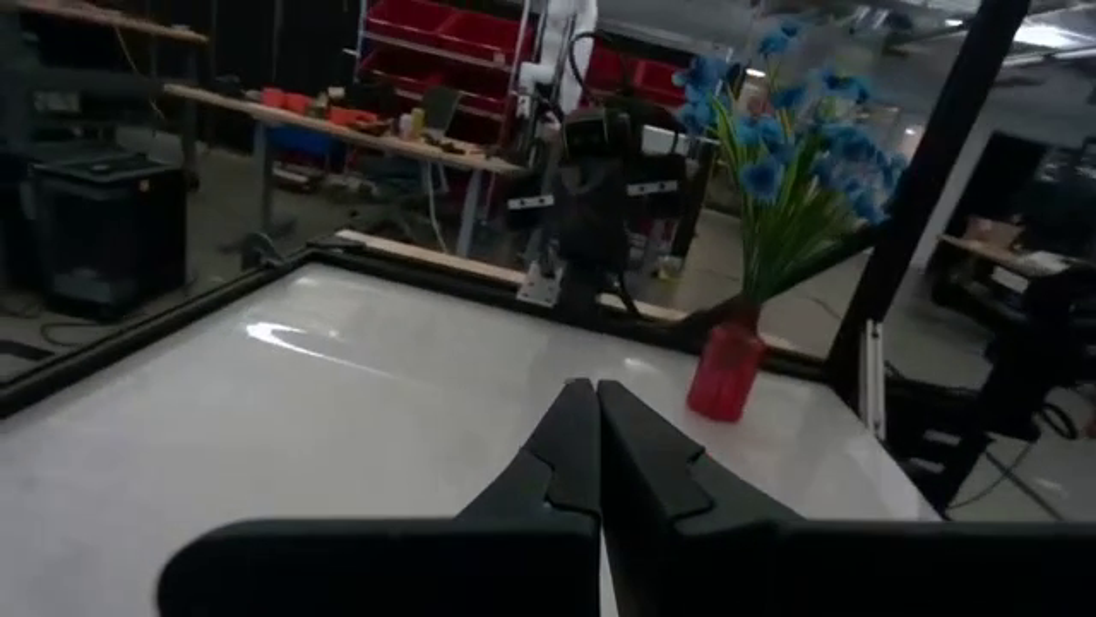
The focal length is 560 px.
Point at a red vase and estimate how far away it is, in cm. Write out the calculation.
Position in the image: (732, 357)
Endpoints: (709, 417), (749, 311)
Size in pixels = √((749 - 709)² + (417 - 311)²) = 113 px
True size ≈ 11.9 cm
Distance from the camera = focal length · true size / size in pixels = 560 · 11.9 / 113 = 59.0 cm
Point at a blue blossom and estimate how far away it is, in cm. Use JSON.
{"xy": [759, 173], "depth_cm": 44.1}
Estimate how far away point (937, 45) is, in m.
4.893
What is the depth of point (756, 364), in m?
0.576
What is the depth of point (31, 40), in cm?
292.4
